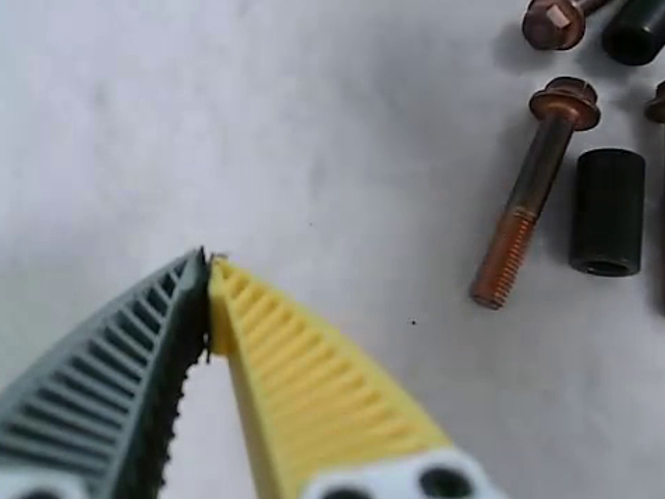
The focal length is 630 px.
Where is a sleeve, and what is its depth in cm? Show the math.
Location: (608, 209)
Endpoints: (603, 276), (612, 148)
Apparent span = √((612 - 603)² + (276 - 148)²) = 128 px
Physical span ≈ 3.7 cm
Distance from the camera = focal length · physical span / apparent span = 630 · 3.7 / 128 = 18.2 cm
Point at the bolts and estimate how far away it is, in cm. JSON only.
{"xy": [536, 190], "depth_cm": 18.5}
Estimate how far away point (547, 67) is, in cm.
21.1
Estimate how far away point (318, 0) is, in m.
0.22
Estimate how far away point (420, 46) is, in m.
0.21
